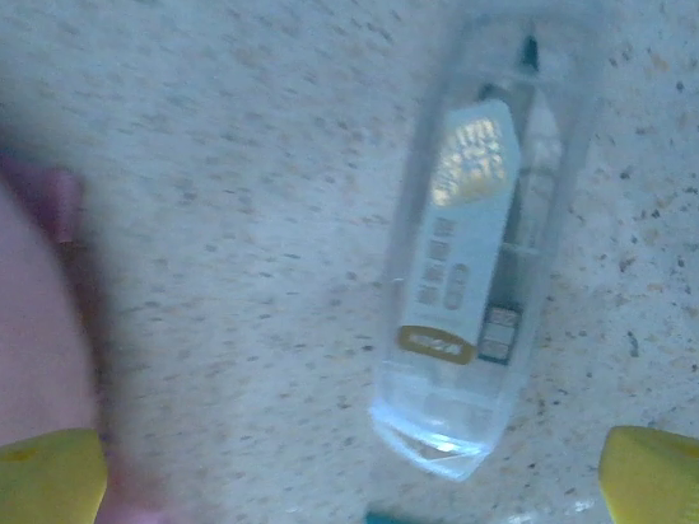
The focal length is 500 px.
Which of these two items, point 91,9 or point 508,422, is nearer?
point 508,422

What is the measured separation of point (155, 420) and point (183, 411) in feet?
0.04

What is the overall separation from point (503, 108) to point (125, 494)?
19.8 centimetres

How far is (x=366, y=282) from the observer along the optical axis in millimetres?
165

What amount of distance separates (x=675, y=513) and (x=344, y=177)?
122 millimetres

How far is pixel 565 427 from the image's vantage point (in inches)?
6.08

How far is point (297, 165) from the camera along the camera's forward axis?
0.550ft

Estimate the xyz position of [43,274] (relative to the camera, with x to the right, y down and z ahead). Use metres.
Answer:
(-0.106, 0.004, 0.171)

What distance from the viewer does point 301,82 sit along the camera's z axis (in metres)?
0.17

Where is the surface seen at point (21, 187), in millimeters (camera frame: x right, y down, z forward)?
(-129, -29, 193)

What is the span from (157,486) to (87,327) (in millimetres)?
68

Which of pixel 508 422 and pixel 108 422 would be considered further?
pixel 108 422

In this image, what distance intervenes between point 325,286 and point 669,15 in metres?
0.13

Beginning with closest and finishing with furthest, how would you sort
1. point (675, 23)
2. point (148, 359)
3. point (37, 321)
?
point (675, 23) → point (37, 321) → point (148, 359)

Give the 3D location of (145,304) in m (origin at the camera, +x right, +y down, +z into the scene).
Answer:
(-0.077, 0.016, 0.186)

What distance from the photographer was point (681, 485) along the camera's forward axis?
0.236 ft

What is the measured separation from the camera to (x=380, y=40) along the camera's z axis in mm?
158

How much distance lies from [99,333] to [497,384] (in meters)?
0.15

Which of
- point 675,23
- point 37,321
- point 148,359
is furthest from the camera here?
point 148,359

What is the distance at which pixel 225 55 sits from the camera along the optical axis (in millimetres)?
170

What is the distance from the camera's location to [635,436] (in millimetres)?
84

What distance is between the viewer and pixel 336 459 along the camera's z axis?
0.567 ft

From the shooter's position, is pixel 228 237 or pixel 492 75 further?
pixel 228 237
